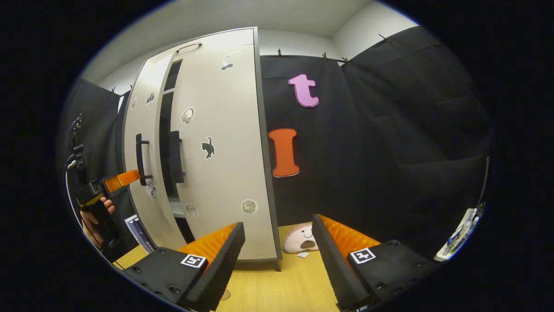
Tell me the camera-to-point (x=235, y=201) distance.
The estimated depth of point (x=235, y=201) from the camera is 34.9 centimeters.

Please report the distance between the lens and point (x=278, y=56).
From the viewpoint of this photo, point (x=278, y=56) is 79.0 centimeters away.

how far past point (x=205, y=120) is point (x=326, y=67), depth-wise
The depth gap between point (x=205, y=120) and the farther point (x=326, y=67) is 50.3 centimeters.

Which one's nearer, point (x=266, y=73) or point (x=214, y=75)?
Comparing point (x=266, y=73) with point (x=214, y=75), the nearer to the camera is point (x=214, y=75).

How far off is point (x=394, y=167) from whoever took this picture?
Point (x=394, y=167) appears at a camera distance of 68.3 centimeters.

